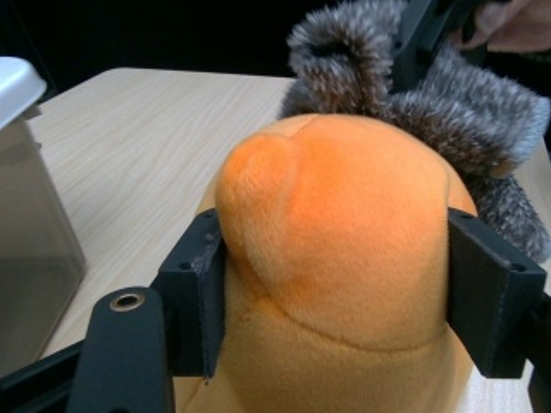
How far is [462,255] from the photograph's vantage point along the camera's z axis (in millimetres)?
75

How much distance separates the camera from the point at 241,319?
0.080m

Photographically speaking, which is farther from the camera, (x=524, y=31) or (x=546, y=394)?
(x=524, y=31)

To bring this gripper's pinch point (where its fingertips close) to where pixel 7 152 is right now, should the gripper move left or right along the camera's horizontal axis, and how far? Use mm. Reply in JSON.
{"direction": "left", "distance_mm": 149}

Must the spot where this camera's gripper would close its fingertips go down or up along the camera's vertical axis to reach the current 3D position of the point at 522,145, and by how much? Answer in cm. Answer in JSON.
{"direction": "up", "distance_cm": 2.8}

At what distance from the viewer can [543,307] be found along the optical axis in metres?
0.061

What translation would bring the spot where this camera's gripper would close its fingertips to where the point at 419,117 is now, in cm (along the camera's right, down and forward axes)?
(3.3, -3.9, 1.5)

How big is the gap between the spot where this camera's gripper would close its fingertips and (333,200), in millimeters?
42

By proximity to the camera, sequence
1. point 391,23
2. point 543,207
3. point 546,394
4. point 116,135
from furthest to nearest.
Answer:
point 116,135
point 543,207
point 391,23
point 546,394

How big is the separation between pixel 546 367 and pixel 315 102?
10.1cm

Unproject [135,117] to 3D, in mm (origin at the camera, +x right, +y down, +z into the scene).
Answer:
(-166, -106, 457)

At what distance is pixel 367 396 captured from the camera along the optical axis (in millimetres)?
71

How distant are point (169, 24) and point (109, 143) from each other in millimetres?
993

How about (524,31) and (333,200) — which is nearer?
(333,200)

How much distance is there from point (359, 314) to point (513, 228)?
3.81 inches

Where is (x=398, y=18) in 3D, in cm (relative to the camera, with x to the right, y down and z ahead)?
(4.2, -6.4, 12.4)

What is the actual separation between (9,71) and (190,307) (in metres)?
0.184

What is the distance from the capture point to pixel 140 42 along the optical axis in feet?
4.442

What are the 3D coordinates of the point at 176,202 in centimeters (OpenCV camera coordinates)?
(-8.2, -0.4, 31.9)

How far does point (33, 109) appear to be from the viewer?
212 mm

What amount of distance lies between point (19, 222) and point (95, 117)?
0.301m

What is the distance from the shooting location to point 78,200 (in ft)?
1.099

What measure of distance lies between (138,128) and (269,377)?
0.409 metres

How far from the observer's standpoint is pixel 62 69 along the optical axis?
1.398 metres

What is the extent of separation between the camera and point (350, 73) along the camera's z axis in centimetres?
12.0

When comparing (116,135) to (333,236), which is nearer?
(333,236)

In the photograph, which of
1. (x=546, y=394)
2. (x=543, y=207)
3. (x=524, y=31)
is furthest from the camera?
(x=543, y=207)
